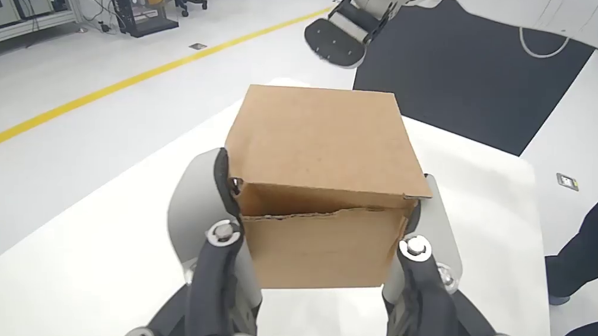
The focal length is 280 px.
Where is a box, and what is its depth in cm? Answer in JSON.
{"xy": [327, 168], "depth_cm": 11.1}
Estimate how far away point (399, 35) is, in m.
1.041
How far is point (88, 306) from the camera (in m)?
0.282
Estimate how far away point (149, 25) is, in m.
2.532
